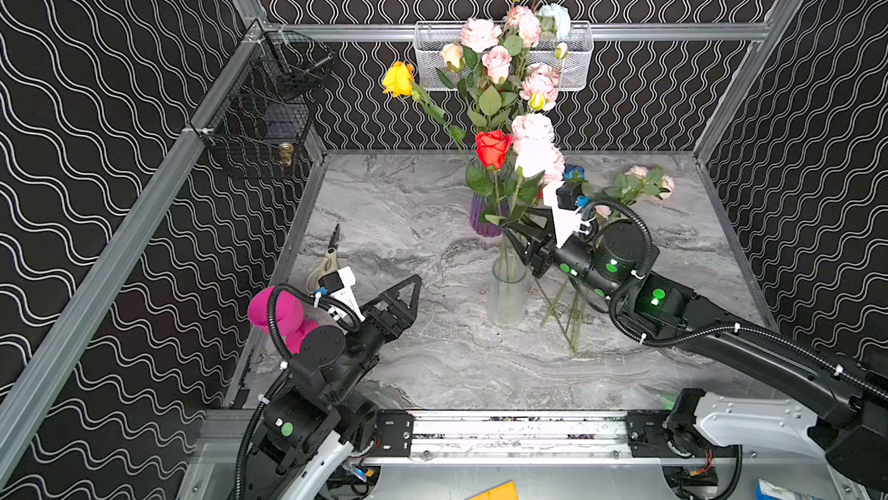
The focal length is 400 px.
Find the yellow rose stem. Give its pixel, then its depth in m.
(397, 76), 0.777 m
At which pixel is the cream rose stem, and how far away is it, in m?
(452, 54), 0.810 m
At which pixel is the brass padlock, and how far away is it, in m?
(286, 148), 0.830 m
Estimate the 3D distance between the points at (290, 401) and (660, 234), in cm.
88.8
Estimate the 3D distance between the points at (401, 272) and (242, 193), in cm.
39.5
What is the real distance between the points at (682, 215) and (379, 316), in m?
0.85
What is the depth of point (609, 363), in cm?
84.3
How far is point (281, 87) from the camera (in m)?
0.92
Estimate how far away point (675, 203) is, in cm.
110.2
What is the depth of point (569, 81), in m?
0.92
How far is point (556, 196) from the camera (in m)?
0.55
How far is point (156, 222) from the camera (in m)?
0.61
